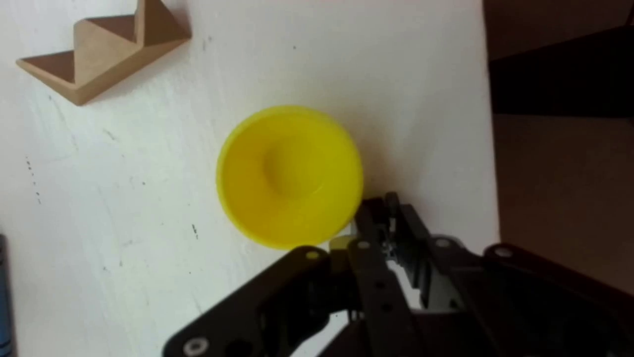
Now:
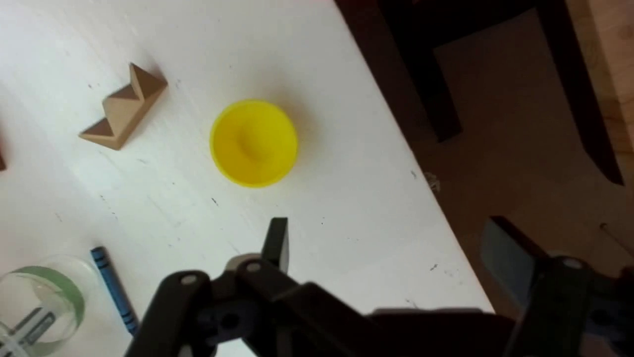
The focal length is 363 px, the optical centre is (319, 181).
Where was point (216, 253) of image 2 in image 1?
[169, 303]
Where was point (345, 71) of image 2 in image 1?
[460, 118]
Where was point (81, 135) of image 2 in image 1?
[21, 62]
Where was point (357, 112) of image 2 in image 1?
[451, 183]
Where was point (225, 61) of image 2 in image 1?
[291, 35]
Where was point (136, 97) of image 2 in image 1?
[134, 38]
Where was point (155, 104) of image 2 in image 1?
[161, 60]
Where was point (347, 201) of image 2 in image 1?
hidden
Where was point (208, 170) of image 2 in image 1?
[202, 183]
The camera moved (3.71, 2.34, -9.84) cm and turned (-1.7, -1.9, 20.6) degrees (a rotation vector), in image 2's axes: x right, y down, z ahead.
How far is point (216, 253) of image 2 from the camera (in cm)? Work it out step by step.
In image 1: (169, 303)
Lens distortion: small
With the camera's turn undone = (169, 303) rotated by (1.7, 1.9, -20.6) degrees = (233, 332)
Shift in y = 332 - 253 = 79 px
Pixels from centre = 332 - 181 = 151 px
Depth = (focal length * move down - pixels from centre * move ahead) / shift = (363 * 2.34 - 151 * (-9.84)) / 79 = (849.42 - (-1485.84)) / 79 = 2335.26 / 79 = 29.6 cm
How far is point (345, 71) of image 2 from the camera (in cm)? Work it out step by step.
In image 1: (460, 118)
Lens distortion: small
With the camera's turn undone = (460, 118) rotated by (1.7, 1.9, -20.6) degrees = (441, 57)
Shift in x = 441 - 345 = 96 px
Pixels from centre = 441 - 319 = 122 px
Depth = (focal length * move right - pixels from centre * move ahead) / shift = (363 * 3.71 - 122 * (-9.84)) / 96 = (1346.73 - (-1200.48)) / 96 = 2547.21 / 96 = 26.5 cm
